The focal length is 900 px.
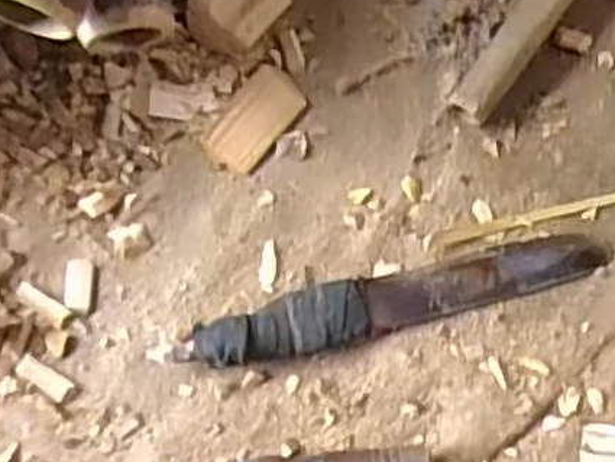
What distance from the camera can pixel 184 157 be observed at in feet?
1.845

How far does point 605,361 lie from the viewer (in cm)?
54.4

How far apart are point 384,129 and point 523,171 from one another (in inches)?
3.60

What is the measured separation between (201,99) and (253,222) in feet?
0.280

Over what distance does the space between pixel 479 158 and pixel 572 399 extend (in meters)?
0.156

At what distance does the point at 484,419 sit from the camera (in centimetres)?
53.7

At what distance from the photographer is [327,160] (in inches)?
22.31

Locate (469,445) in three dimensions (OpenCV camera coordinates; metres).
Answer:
(0.096, 0.127, 0.535)

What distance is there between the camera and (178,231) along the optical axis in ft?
1.826

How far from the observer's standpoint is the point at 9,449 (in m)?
0.528

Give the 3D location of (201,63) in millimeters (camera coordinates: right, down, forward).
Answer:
(-68, -108, 574)

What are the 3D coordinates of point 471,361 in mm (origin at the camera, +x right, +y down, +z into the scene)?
(98, 78, 542)

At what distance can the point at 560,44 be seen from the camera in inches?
22.80

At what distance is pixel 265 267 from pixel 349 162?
84 millimetres

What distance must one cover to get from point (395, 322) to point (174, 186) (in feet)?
0.526

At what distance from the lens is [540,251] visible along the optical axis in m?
0.557

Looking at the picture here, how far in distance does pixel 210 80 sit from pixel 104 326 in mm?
168

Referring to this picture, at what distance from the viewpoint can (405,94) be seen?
57.4cm
